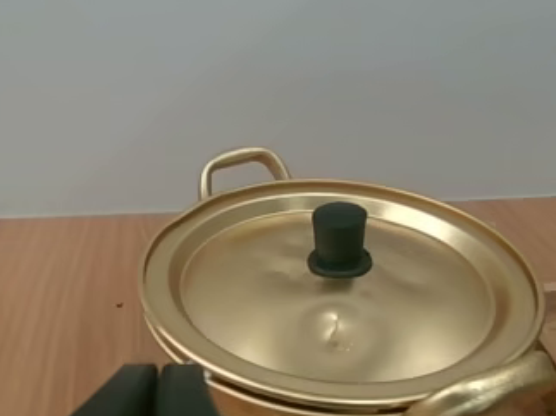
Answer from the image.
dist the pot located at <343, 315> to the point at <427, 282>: 45 mm.
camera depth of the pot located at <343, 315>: 265 mm.
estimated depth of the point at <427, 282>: 287 mm.
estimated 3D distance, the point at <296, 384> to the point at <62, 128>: 300 mm.
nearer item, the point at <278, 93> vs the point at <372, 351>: The point at <372, 351>.
